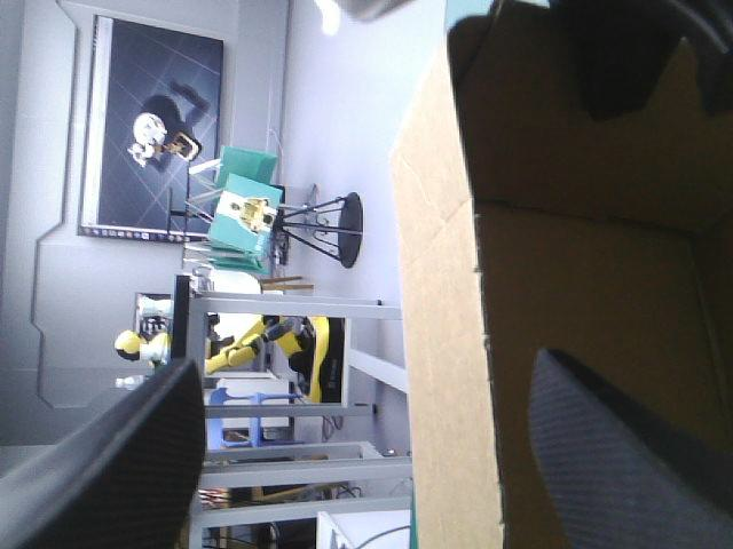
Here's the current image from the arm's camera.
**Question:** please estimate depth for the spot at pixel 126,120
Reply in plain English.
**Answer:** The distance between the camera and the spot at pixel 126,120 comes out to 571cm.

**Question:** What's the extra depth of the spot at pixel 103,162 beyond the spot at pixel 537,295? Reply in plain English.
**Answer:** The spot at pixel 103,162 sits deeper in the scene than the spot at pixel 537,295, by 537cm.

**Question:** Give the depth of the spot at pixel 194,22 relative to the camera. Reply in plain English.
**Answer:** The estimated depth of the spot at pixel 194,22 from the camera is 585cm.

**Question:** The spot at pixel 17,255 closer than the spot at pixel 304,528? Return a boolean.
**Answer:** False

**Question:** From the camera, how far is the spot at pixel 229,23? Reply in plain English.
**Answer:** The estimated depth of the spot at pixel 229,23 from the camera is 594cm.

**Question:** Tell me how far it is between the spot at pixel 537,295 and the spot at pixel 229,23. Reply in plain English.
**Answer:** The actual distance between the spot at pixel 537,295 and the spot at pixel 229,23 is close to 630cm.

